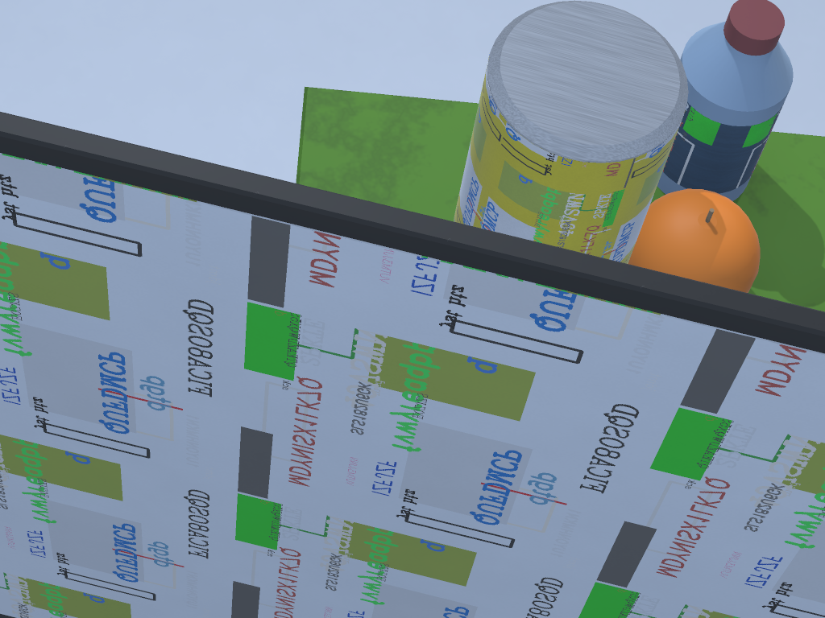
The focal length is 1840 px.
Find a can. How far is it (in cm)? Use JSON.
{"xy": [573, 129], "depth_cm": 65.1}
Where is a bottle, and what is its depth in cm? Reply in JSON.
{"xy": [729, 100], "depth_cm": 99.8}
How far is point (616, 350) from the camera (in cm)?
52.5
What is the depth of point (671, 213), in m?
0.996
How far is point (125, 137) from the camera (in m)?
2.173
